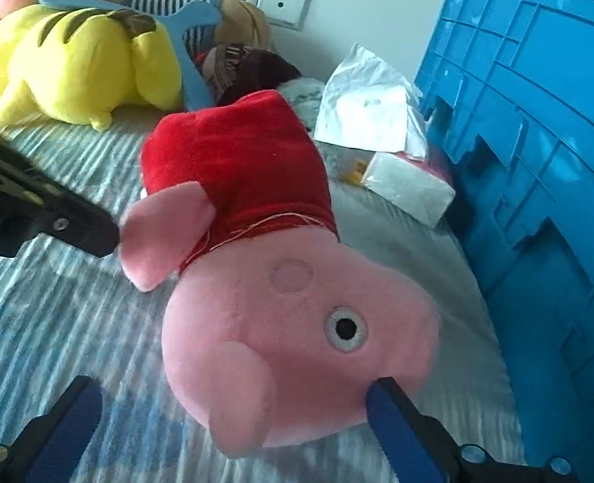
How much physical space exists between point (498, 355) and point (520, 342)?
0.024 m

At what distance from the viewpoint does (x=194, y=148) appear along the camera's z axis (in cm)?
16.3

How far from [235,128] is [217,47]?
0.343 metres

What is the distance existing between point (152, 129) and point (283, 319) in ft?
0.895

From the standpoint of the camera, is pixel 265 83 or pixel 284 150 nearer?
pixel 284 150

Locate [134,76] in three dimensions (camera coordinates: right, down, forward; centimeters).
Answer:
(-14.1, -15.7, 27.5)

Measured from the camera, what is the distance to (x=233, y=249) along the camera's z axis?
141 mm

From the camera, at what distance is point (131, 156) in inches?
10.70

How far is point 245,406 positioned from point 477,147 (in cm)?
29.2

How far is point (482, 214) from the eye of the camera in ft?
1.029

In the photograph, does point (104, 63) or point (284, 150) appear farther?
point (104, 63)

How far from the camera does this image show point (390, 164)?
0.315 meters

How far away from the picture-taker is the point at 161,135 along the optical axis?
16.8cm

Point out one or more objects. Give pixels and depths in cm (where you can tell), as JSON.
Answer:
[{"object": "pink pig plush", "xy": [300, 324], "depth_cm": 11.9}, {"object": "yellow striped plush", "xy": [77, 62], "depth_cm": 22.4}, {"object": "tissue pack", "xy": [390, 146], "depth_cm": 30.6}, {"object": "blue crate", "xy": [585, 233]}]

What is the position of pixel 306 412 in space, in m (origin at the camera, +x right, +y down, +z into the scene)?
(0.005, 0.059, 0.113)

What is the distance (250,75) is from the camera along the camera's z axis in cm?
37.5

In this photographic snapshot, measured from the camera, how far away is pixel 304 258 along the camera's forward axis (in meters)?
0.135

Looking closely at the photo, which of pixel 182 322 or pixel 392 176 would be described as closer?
pixel 182 322
